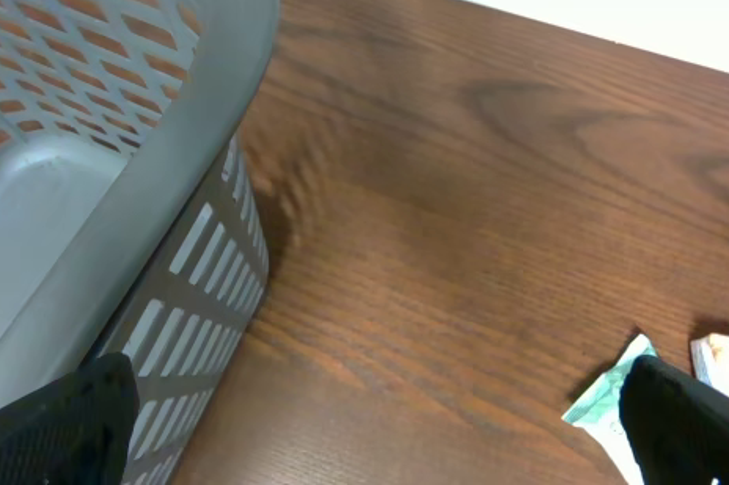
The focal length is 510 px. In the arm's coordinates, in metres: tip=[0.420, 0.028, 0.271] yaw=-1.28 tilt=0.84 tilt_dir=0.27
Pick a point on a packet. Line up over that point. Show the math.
Packet: pixel (594, 413)
Spot straight below the gripper: (362, 402)
Offset right in the picture ≈ 0.155 m
Offset up in the picture ≈ -0.006 m
Picture right, in the arm's axes = (cos(yaw), sin(yaw)) = (cos(-1.28), sin(-1.28)) = (0.287, -0.958)
Picture up, in the arm's axes = (-sin(yaw), cos(yaw)) = (0.958, 0.287)
Move = offset right * picture right + offset up * picture up = 0.155 * (0.287, -0.958) + (-0.006) * (0.958, 0.287) = (0.039, -0.150) m
New position = tip + move = (0.420, 0.028) + (0.039, -0.150) = (0.459, -0.122) m
Distance to move = sqrt(0.039^2 + (-0.150)^2) = 0.155 m
Lined up before the move (within 0.02 m)? 0.155 >= 0.02, so no
